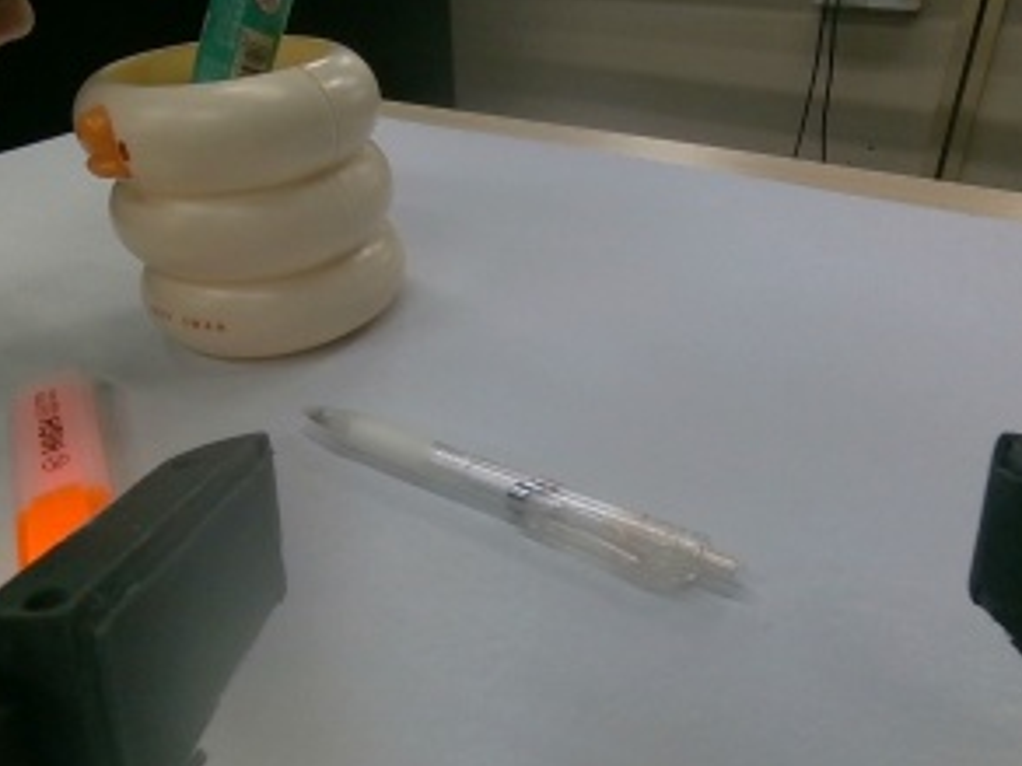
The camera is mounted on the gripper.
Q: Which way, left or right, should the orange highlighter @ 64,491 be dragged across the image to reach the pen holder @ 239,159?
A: right
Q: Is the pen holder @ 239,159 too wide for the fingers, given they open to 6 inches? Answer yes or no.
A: no
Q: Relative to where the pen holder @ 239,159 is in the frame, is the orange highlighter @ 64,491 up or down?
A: down
